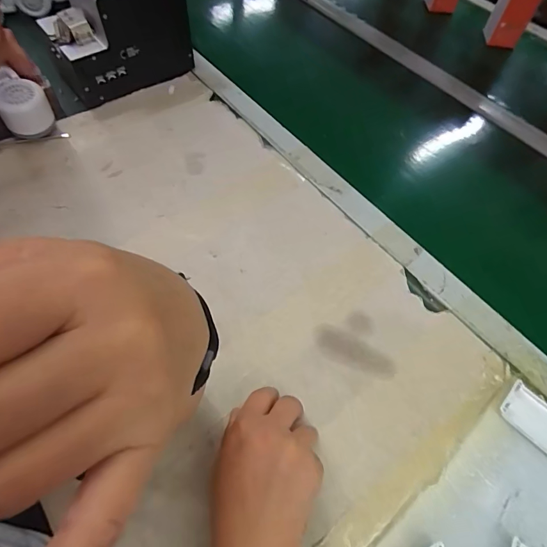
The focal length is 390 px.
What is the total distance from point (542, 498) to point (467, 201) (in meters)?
0.732

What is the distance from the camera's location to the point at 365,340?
1.362 ft

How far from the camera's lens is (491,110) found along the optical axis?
638mm

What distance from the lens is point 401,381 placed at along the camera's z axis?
39.3cm

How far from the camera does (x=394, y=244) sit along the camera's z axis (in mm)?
477

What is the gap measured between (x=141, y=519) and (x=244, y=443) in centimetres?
11.7

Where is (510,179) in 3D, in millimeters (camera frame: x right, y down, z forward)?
(551, -220, 882)

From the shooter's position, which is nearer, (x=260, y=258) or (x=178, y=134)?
(x=260, y=258)

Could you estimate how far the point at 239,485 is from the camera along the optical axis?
0.269m

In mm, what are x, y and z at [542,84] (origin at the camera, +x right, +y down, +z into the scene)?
(543, -382, 746)

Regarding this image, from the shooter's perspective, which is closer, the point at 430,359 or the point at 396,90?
the point at 430,359

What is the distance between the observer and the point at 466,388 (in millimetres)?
392

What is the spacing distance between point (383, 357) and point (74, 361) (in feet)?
1.141

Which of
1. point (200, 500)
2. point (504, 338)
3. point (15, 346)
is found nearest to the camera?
point (15, 346)

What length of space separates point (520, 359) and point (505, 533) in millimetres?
158

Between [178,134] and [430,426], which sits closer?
[430,426]

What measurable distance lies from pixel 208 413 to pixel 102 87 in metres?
0.463

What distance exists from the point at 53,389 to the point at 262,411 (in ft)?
0.746

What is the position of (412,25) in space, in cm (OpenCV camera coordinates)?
(32.7, -58.4, 86.4)

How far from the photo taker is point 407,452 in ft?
1.180

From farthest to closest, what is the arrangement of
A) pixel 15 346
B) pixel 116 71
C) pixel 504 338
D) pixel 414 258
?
pixel 116 71
pixel 414 258
pixel 504 338
pixel 15 346

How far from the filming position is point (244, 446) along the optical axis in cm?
28.6

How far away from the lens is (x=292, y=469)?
10.95 inches
